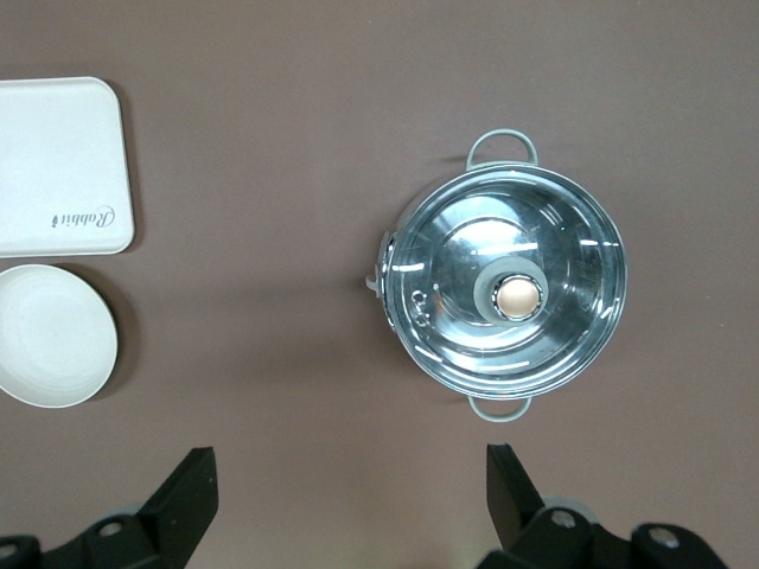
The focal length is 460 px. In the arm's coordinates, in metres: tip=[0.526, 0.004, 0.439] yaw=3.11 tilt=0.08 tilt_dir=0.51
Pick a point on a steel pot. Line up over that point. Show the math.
Steel pot: at (499, 281)
Spot straight below the gripper: (389, 295)
Gap right in the picture ≈ 0.103 m
Gap up in the picture ≈ 0.023 m
Picture right, in the arm's axes = (cos(yaw), sin(yaw)) = (cos(3.11), sin(3.11)) = (-1.000, 0.032)
Picture up, in the arm's axes = (-sin(yaw), cos(yaw)) = (-0.032, -1.000)
Move = gap right · picture right + gap up · picture up = 0.103 · (-1.000, 0.032) + 0.023 · (-0.032, -1.000) = (-0.104, -0.020) m
New position = tip + move = (0.526, 0.004) + (-0.104, -0.020) = (0.422, -0.016) m
Length of the move = √((-0.104)² + (-0.020)²) = 0.106 m
Lined up already (within 0.02 m)? 0.106 ≥ 0.02, so no
